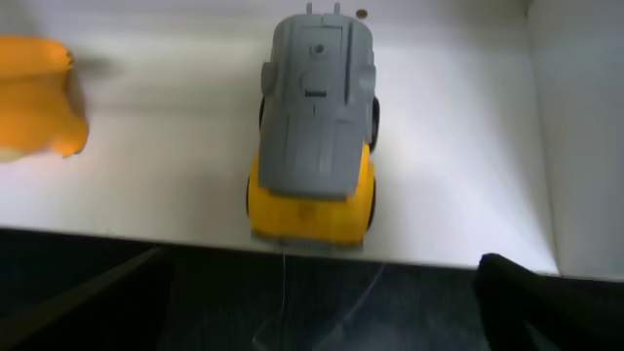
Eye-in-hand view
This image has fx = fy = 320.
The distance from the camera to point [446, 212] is 0.175 m.
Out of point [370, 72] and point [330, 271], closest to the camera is point [370, 72].
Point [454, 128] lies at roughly 0.188 m from the camera.
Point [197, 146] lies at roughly 0.191 m from the camera.
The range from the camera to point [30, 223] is 0.182 m.
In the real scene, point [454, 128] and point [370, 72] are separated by 0.085 m, point to point.
